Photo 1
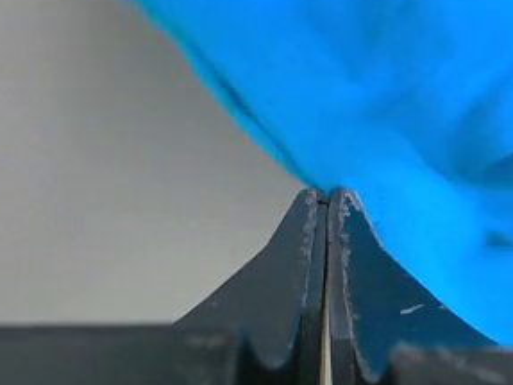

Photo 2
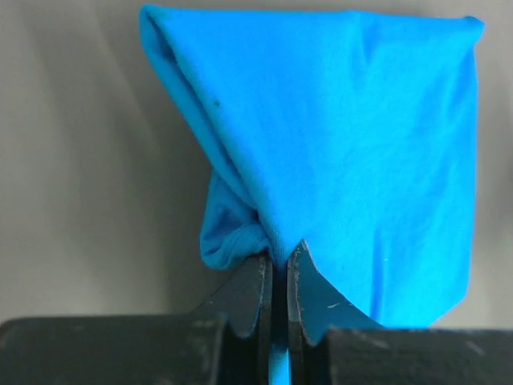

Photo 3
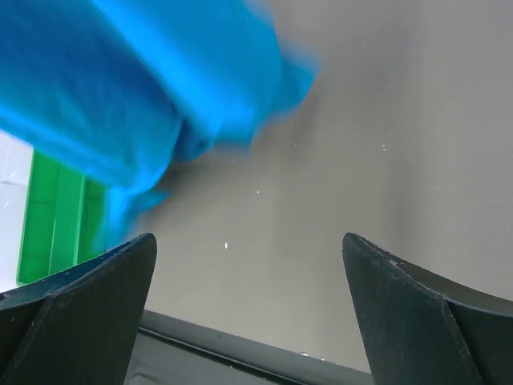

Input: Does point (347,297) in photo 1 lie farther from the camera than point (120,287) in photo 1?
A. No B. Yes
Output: A.
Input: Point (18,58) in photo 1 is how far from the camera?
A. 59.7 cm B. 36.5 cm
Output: B.
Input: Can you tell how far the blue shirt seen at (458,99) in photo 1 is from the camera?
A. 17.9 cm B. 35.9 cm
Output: B.
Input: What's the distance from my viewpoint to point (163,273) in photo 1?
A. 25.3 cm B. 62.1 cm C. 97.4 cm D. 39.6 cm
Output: D.
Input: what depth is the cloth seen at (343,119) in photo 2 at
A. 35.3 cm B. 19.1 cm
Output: B.
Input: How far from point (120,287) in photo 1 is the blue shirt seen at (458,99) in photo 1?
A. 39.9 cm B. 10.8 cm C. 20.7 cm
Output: C.
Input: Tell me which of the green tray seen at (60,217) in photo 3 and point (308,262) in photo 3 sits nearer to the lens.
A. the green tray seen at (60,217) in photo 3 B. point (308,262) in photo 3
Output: B.
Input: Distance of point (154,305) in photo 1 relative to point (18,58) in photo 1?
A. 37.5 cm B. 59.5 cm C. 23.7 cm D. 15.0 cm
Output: D.
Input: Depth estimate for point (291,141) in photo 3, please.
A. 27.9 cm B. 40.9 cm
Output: B.
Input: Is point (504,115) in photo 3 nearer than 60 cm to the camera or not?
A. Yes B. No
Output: A.
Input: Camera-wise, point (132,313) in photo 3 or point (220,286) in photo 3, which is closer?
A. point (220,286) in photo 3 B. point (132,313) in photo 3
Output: B.
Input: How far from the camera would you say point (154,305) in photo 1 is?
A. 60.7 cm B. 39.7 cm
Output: B.
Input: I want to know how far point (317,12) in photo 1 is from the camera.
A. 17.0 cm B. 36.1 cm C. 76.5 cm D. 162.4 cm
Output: B.
